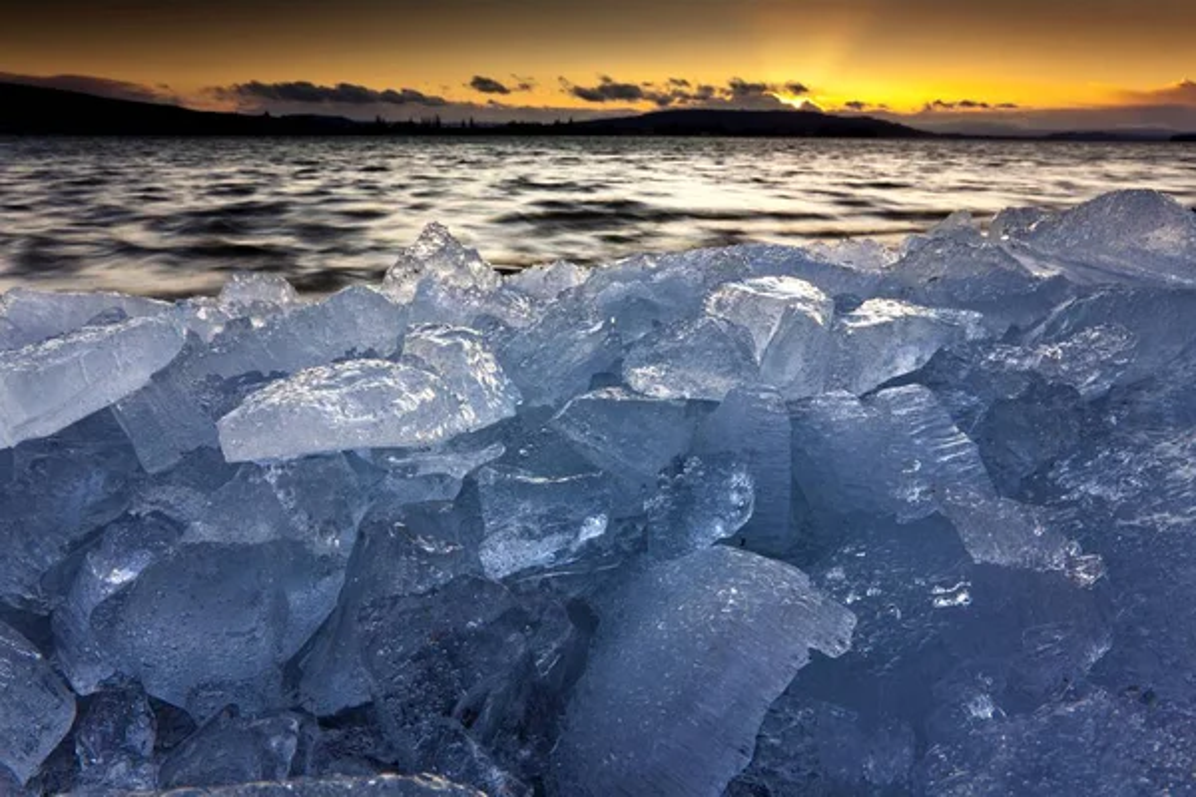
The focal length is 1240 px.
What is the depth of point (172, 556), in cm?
93.3
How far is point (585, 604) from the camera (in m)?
0.947
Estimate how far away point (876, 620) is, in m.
0.882
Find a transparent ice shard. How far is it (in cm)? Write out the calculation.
Location: (345, 413)
Edges: (218, 427), (471, 405)
Span in pixels = √((471 − 218)² + (427 − 405)²) = 254 px
Real span ≈ 19.0 cm
Distance from the camera = focal length × real span / span in pixels = 1240 × 19.0 / 254 = 92.8 cm
